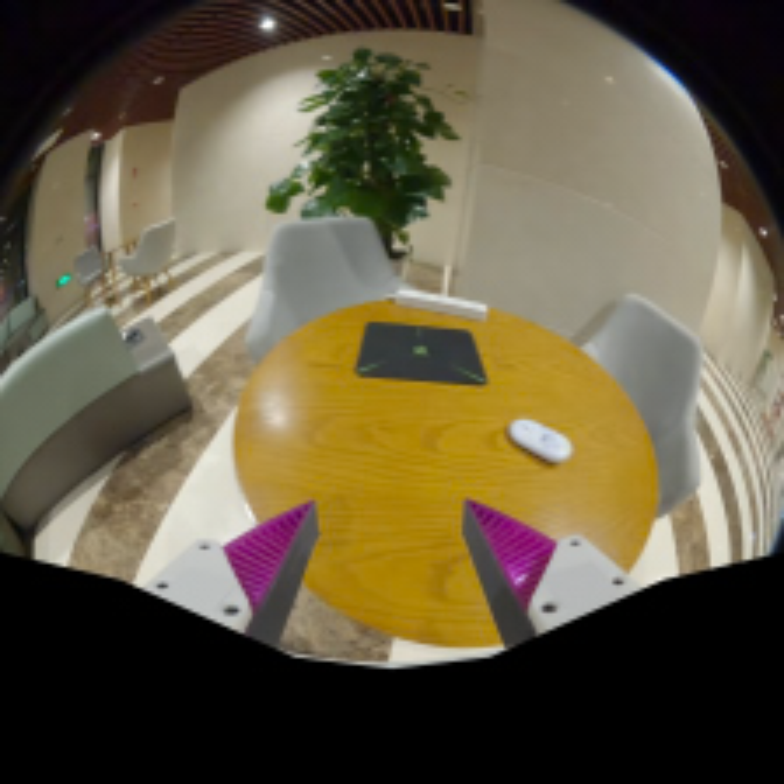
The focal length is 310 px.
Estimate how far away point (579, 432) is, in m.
0.47
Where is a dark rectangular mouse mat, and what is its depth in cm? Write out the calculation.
Pixel: (425, 351)
Edges: (360, 348), (479, 359)
Apparent size = √((479 - 360)² + (359 - 348)²) = 120 px
True size ≈ 24.4 cm
Depth = focal length · true size / apparent size = 310 · 24.4 / 120 = 63.0 cm
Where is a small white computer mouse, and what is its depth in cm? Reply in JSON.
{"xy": [540, 439], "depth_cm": 42.4}
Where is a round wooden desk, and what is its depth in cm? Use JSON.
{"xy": [351, 439], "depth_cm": 43.4}
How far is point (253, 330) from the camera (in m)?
0.89
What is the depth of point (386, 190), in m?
1.48
